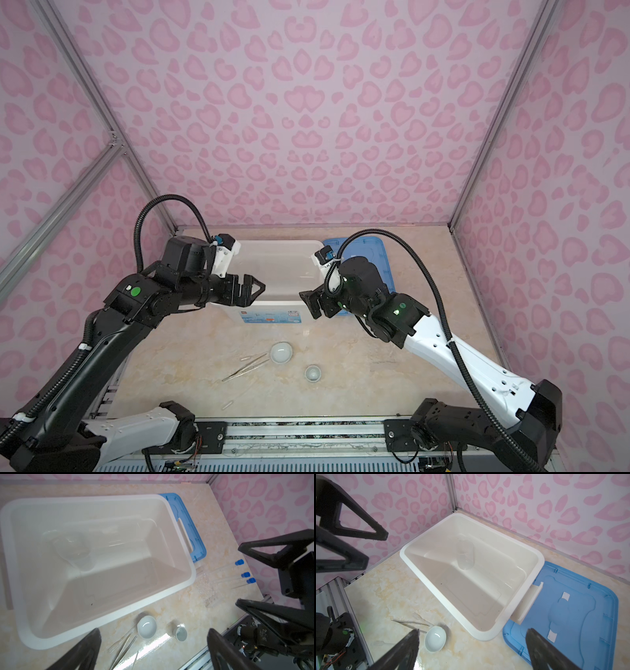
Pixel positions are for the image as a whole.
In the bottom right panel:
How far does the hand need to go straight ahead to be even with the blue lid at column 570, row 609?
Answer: 19.3 cm.
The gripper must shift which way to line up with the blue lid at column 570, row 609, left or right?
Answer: Right.
